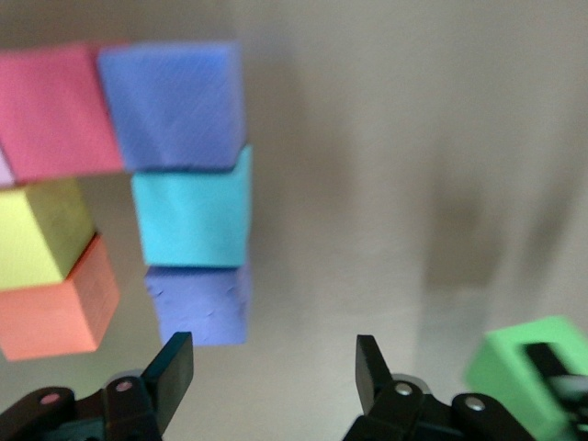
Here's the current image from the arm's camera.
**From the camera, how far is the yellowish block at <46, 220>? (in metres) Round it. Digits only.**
0.21

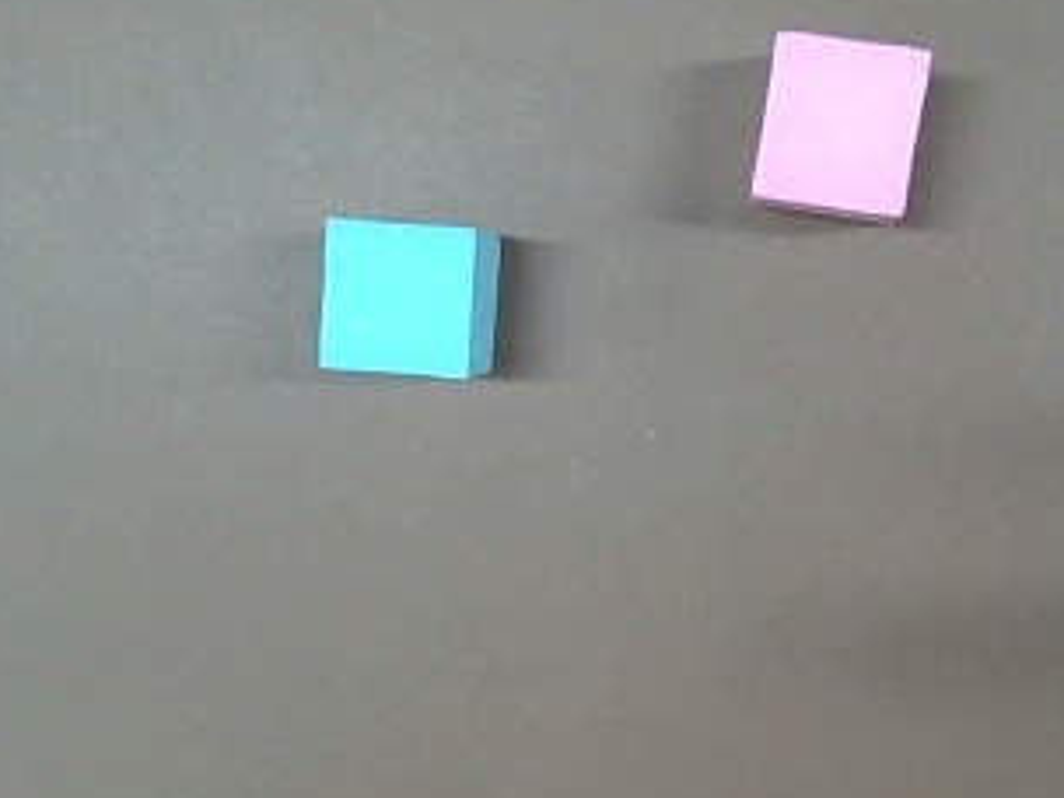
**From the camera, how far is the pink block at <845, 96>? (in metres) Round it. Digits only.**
0.52

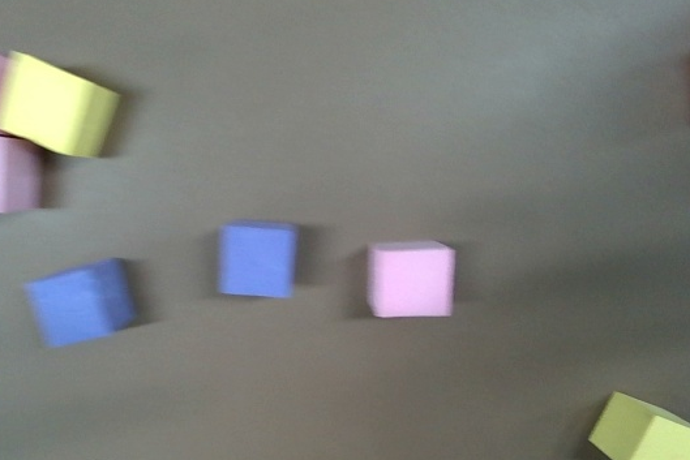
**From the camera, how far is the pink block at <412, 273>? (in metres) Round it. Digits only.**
0.43

